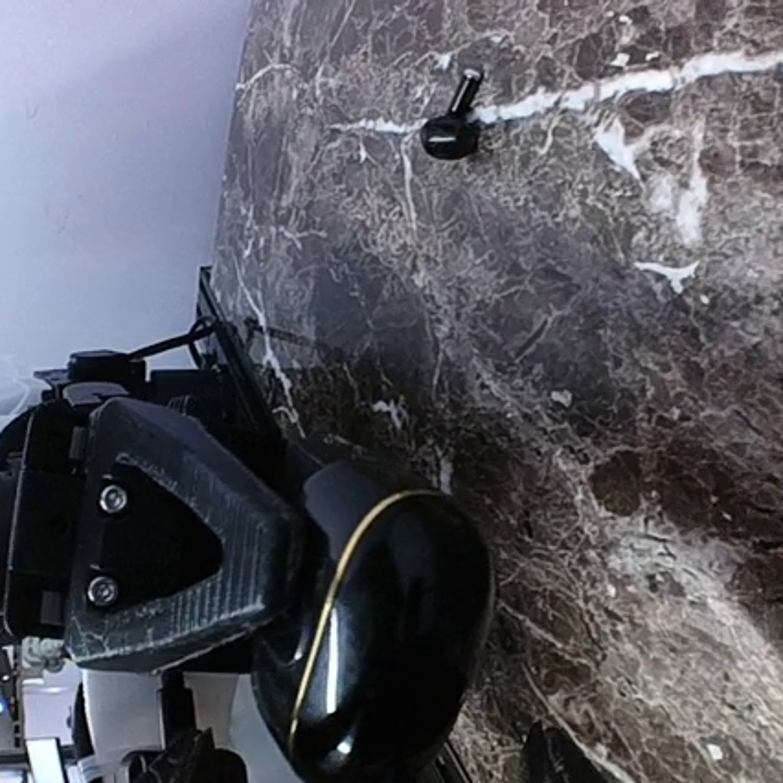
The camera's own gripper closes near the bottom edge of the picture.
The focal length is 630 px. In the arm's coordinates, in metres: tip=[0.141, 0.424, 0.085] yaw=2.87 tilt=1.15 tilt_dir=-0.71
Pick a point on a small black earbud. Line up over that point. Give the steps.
Small black earbud: at (449, 129)
Spot straight below the gripper: (369, 762)
Error right in the image ≈ -0.075 m, ignoring height (the point only appears right of the landing spot because of the viewpoint)
Error up in the image ≈ 0.146 m
Image right, in the arm's axes = (cos(yaw), sin(yaw)) = (cos(2.87), sin(2.87)) = (-0.963, 0.268)
Image up, in the arm's axes = (-sin(yaw), cos(yaw)) = (-0.268, -0.963)
Move = error right · image right + error up · image up = -0.075 · (-0.963, 0.268) + 0.146 · (-0.268, -0.963) = (0.033, -0.161) m
New position = tip + move = (0.141, 0.424) + (0.033, -0.161) = (0.174, 0.263) m
Length of the move = √(0.033² + (-0.161)²) = 0.164 m
Lined up to begin with (within 0.02 m)? 0.164 ≥ 0.02, so no
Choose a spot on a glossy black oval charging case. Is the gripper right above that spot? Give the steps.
Glossy black oval charging case: at (385, 635)
Spot straight below the gripper: (369, 762)
Error right in the image ≈ 0.010 m
Error up in the image ≈ 0.027 m
Image right, in the arm's axes = (cos(yaw), sin(yaw)) = (cos(2.87), sin(2.87)) = (-0.963, 0.268)
Image up, in the arm's axes = (-sin(yaw), cos(yaw)) = (-0.268, -0.963)
Move = error right · image right + error up · image up = 0.010 · (-0.963, 0.268) + 0.027 · (-0.268, -0.963) = (-0.017, -0.023) m
New position = tip + move = (0.141, 0.424) + (-0.017, -0.023) = (0.124, 0.401) m
Length of the move = √((-0.017)² + (-0.023)²) = 0.029 m
Lined up (within 0.02 m)? 0.029 ≥ 0.02, so no
